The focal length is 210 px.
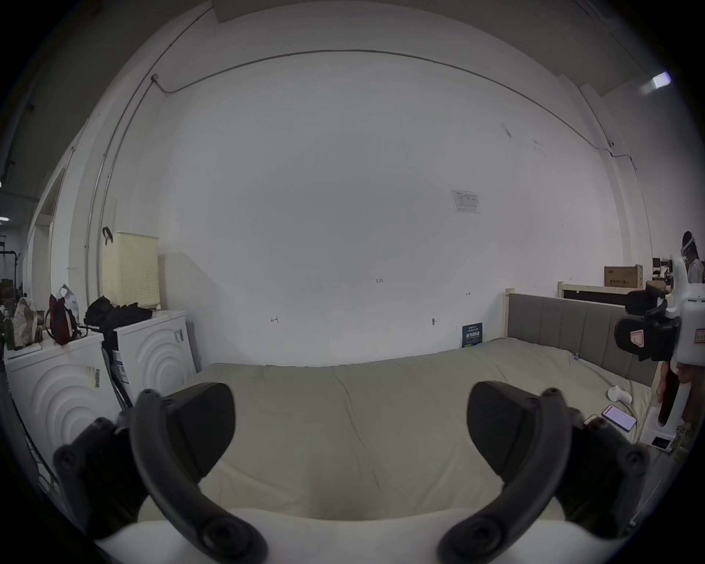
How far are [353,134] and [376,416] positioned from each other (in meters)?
1.577

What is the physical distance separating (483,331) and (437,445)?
3.565 ft

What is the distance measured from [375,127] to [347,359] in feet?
5.116

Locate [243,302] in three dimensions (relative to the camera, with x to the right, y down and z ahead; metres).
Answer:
(-0.671, 0.118, 1.175)

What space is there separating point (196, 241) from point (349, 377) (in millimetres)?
1299

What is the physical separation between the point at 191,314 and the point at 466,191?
6.917 ft

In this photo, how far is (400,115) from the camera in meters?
1.198

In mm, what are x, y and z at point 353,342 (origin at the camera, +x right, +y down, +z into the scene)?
(6, 360, 1218)

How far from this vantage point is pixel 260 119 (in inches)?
44.85

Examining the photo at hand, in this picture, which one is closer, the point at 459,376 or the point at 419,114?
the point at 459,376

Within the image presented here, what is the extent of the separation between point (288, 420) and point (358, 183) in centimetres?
127.3

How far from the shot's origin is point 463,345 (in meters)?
1.267

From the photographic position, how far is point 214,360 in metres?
1.166

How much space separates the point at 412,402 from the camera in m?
0.690

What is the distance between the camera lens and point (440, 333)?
1.253 m

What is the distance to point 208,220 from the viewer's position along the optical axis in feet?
3.760

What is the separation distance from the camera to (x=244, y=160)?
1148mm

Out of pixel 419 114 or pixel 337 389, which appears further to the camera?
pixel 419 114

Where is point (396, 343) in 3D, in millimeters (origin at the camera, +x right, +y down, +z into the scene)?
(271, 377, 1234)

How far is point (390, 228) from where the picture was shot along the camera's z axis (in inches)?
47.99
